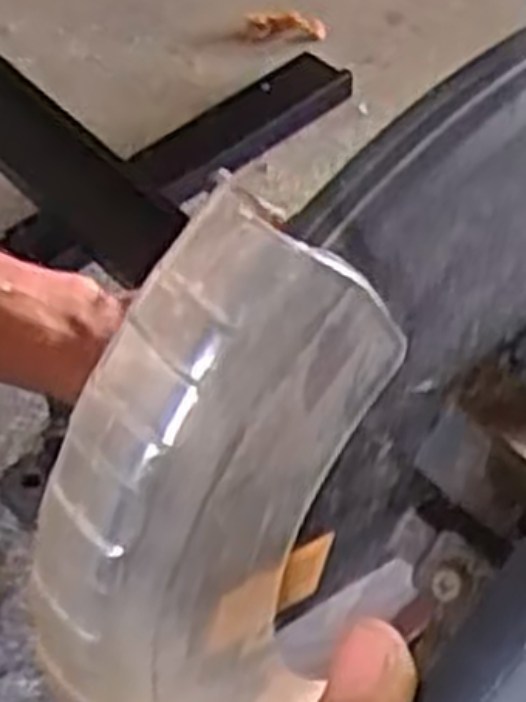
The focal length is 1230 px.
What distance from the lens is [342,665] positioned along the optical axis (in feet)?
0.752

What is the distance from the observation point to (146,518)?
266mm

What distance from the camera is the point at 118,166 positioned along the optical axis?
0.647m

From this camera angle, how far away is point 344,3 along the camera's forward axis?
88.5 centimetres

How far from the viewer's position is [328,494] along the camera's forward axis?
320 millimetres

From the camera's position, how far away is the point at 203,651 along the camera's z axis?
1.025ft

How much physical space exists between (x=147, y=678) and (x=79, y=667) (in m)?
0.019

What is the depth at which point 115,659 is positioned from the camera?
11.64 inches

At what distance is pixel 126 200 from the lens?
64.0 cm

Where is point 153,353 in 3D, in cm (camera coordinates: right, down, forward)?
(-2.2, 0.0, 25.9)

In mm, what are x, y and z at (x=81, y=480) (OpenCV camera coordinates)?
(-39, 28, 273)

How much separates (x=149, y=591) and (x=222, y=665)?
0.053 meters

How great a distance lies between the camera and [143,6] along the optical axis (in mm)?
904

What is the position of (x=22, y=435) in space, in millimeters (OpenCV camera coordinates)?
(-125, 44, 657)
